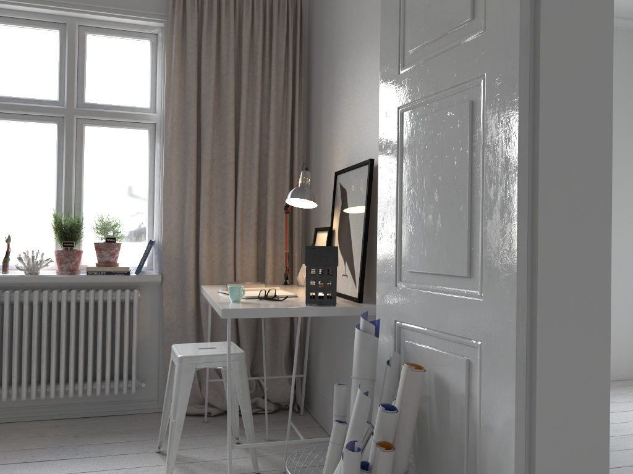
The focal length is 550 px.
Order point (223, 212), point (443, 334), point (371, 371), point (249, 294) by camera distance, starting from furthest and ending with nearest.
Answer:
1. point (223, 212)
2. point (249, 294)
3. point (371, 371)
4. point (443, 334)

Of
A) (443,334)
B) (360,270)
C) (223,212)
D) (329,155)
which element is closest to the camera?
(443,334)

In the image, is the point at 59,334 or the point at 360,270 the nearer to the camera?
the point at 360,270

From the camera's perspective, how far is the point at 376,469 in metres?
1.53

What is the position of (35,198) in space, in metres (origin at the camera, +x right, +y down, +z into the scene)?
(-1.66, -0.22, 3.23)

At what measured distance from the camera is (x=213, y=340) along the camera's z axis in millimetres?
3241

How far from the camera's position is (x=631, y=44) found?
430cm

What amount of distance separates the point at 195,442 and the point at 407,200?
180 cm

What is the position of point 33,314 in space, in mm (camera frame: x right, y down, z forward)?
(-1547, 435, 2999)

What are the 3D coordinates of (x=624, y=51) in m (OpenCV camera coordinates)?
(2.40, -1.43, 4.28)

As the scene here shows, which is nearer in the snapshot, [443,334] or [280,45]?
[443,334]

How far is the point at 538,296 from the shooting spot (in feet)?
4.47

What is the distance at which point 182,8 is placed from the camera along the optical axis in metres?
3.27

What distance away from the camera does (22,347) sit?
9.79 ft

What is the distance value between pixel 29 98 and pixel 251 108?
1294 mm

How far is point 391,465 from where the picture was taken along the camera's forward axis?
1.53 metres

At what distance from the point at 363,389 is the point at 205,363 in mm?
884

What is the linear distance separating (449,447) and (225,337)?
75.5 inches

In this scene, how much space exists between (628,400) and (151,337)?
3157mm

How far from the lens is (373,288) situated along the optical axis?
2.41 metres

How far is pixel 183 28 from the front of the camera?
129 inches

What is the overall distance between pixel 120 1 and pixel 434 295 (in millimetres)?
2694
